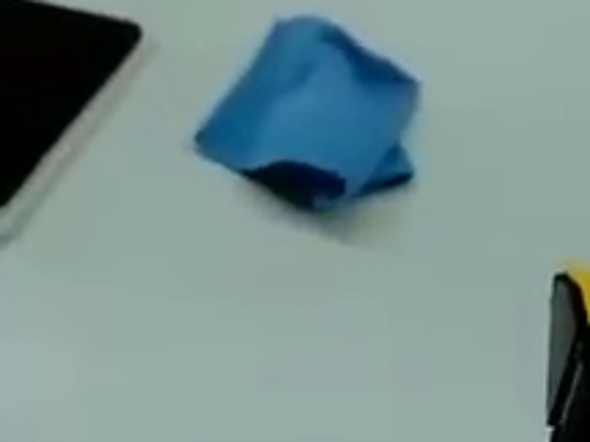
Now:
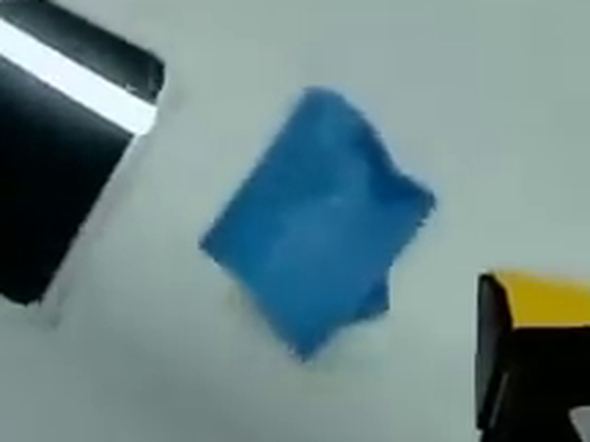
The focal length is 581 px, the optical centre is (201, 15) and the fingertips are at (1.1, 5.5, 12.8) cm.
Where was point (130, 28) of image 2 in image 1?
[104, 10]
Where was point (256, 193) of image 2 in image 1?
[244, 92]
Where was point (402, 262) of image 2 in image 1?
[409, 136]
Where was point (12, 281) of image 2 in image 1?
out of view
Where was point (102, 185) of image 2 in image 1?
[81, 106]
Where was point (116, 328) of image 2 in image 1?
[97, 228]
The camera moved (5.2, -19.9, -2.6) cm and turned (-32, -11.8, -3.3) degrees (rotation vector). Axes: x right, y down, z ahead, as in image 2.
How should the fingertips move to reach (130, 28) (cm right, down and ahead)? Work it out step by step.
Match in image 1: (104, 10)
Lens distortion: small
Corrected for the turn = (104, 10) rotated by (32, 11.8, 3.3) degrees = (232, -357)
Disparity in y = -357 - 28 = -385 px
Pixels from centre = -357 - 15 = -372 px
Depth = (focal length * move down - pixels from centre * move ahead) / disparity = (581 * (-19.9) - (-372) * (-2.6)) / (-385) = (-11561.9 - 967.2) / (-385) = -12529.1 / (-385) = 32.5 cm
Right of the camera = (x - centre x) * depth / focal length = (130 - 201) * 32.5 / 581 = -4.0 cm
Down from the camera = (y - centre y) * depth / focal length = (28 - 15) * 32.5 / 581 = 0.7 cm
Offset = (right, down, depth) - fingertips = (-4.0, 0.7, 32.5) - (1.1, 5.5, 12.8) = (-5.1, -4.8, 19.7) cm
Between the fingers? no
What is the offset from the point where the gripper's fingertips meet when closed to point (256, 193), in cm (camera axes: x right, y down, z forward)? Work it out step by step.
Match in image 1: (244, 92)
Lens distortion: small
Corrected for the turn = (244, 92) rotated by (32, 11.8, 3.3) degrees = (386, -247)
Disparity in y = -247 - 193 = -440 px
Pixels from centre = -247 - 15 = -262 px
Depth = (focal length * move down - pixels from centre * move ahead) / disparity = (581 * (-19.9) - (-262) * (-2.6)) / (-440) = (-11561.9 - 681.2) / (-440) = -12243.1 / (-440) = 27.8 cm
Right of the camera ≈ 2.7 cm
Down from the camera ≈ 8.8 cm
Offset = (right, down, depth) - fingertips = (2.7, 8.8, 27.8) - (1.1, 5.5, 12.8) = (1.6, 3.3, 15.0) cm
Between the fingers? no
